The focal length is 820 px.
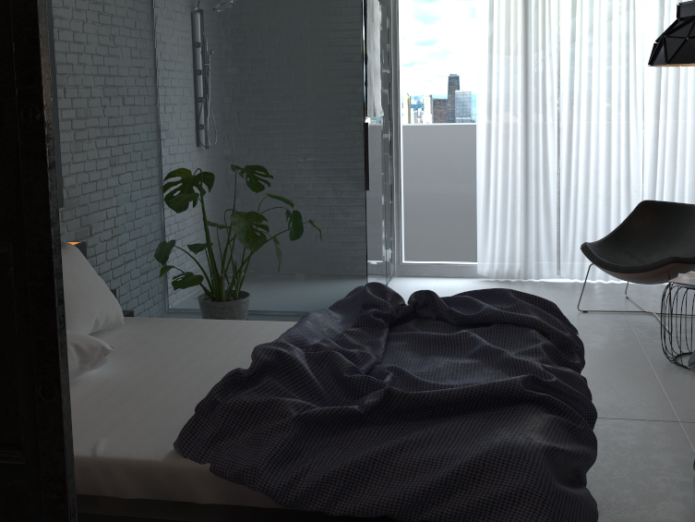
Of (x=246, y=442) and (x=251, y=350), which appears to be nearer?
(x=246, y=442)

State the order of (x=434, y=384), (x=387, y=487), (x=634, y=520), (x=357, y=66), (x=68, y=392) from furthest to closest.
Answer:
(x=357, y=66), (x=634, y=520), (x=434, y=384), (x=387, y=487), (x=68, y=392)

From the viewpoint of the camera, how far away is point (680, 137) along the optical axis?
586 cm

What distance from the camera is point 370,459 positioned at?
7.37 ft

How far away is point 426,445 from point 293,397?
45 centimetres

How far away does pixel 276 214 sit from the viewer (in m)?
5.39

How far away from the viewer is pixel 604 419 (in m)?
3.66

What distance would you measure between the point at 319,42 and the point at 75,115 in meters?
1.59

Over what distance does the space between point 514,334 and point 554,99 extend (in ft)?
11.3

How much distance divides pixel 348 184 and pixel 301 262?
617 mm

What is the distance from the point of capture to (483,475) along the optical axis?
217cm

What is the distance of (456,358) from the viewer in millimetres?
2884

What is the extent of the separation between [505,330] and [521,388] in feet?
2.00

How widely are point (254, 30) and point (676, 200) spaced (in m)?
3.31

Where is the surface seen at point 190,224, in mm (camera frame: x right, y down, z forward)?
(-1055, -245, 5520)

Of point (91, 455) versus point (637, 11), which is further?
point (637, 11)

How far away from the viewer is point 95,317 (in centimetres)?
345

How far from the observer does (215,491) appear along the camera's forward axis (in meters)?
2.34

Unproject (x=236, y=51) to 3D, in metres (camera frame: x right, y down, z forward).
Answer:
(-0.72, -1.36, 5.22)

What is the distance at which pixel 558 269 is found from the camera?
6.22 meters

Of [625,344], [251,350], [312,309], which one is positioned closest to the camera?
[251,350]

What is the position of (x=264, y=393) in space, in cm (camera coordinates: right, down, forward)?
(-25, 39, 247)

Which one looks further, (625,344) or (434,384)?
(625,344)
